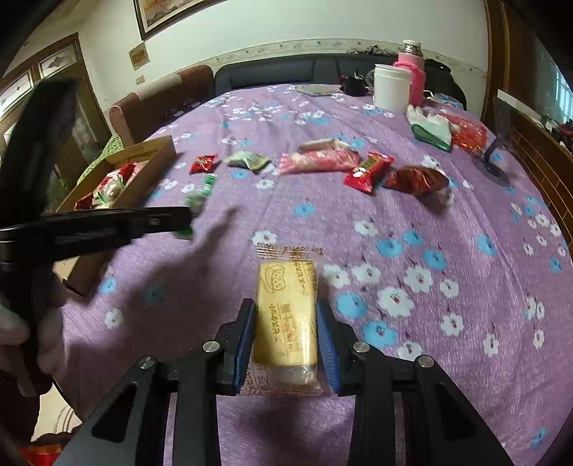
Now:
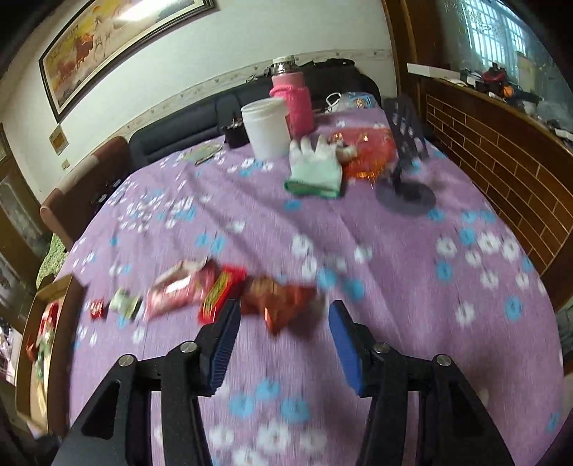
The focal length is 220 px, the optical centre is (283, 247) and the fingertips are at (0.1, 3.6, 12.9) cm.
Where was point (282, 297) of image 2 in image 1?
[431, 178]
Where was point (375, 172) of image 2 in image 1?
[472, 148]
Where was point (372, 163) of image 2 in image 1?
[470, 142]
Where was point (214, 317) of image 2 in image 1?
[369, 179]
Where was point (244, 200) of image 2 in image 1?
[376, 126]
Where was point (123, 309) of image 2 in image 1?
[248, 162]
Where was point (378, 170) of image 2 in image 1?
[474, 147]
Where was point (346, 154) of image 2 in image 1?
[453, 128]
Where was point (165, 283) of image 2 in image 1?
[312, 149]
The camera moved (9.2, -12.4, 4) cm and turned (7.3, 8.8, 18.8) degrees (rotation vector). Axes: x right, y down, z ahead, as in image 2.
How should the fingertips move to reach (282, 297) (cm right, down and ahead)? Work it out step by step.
Same point in image 1: (431, 178)
Lens distortion: too large to triangulate
Depth ≈ 15.9 cm
Right of the camera = (x - centre x) × depth / focal length = (282 - 283) × 15.9 / 220 = -0.1 cm
Down from the camera = (y - centre y) × depth / focal length = (297 - 247) × 15.9 / 220 = 3.6 cm
From the fingertips = (right, down, depth) - fingertips = (-0.1, 3.6, 15.9) - (0.1, 3.6, 12.9) = (-0.2, 0.0, 3.0) cm
If I closed now, would that point be between the fingertips? no
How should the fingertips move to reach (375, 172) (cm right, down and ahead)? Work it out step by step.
Same point in image 1: (472, 148)
Lens distortion: too large to triangulate
Depth ≈ 25.9 cm
Right of the camera ≈ 12.0 cm
Down from the camera ≈ -9.7 cm
From the fingertips = (right, down, depth) - fingertips = (12.0, -9.7, 25.9) - (0.1, 3.6, 12.9) = (11.9, -13.3, 13.0) cm
If I closed now, would that point be between the fingertips? no
